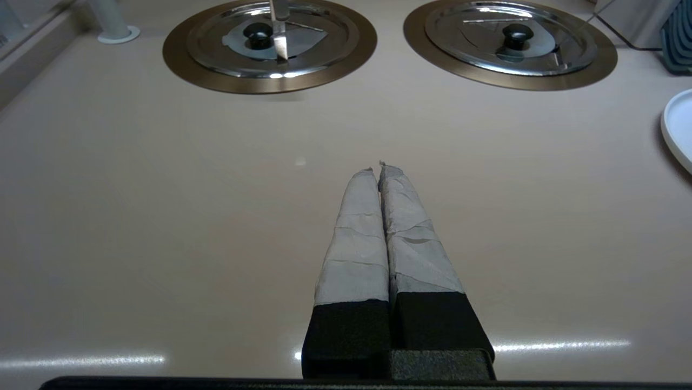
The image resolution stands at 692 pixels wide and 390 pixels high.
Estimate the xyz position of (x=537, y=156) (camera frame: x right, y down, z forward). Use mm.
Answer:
(189, -44, 346)

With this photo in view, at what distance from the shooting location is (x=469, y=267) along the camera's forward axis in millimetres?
266

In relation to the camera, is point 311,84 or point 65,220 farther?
point 311,84

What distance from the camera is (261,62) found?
17.57 inches

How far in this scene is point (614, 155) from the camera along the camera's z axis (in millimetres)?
348

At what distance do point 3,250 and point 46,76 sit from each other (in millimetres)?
269

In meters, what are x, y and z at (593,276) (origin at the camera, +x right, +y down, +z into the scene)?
(0.185, 0.057, 0.262)

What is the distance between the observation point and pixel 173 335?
0.756ft

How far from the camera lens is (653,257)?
273 mm

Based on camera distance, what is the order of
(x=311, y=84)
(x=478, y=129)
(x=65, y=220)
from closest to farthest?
1. (x=65, y=220)
2. (x=478, y=129)
3. (x=311, y=84)

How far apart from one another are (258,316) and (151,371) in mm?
71

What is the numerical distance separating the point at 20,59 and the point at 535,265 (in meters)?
0.595

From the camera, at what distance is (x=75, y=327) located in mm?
233

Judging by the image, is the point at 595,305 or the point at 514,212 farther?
the point at 514,212

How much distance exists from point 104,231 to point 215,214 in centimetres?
8.8

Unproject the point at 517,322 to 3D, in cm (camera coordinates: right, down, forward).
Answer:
(11.6, 8.3, 23.9)

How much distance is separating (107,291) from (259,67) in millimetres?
303

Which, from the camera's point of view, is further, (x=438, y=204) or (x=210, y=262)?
(x=438, y=204)

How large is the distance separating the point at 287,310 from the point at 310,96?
0.256 metres

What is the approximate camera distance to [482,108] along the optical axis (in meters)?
0.397

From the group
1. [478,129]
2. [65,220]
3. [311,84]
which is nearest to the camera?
[65,220]

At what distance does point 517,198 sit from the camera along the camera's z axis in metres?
0.311

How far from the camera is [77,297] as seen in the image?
0.247m
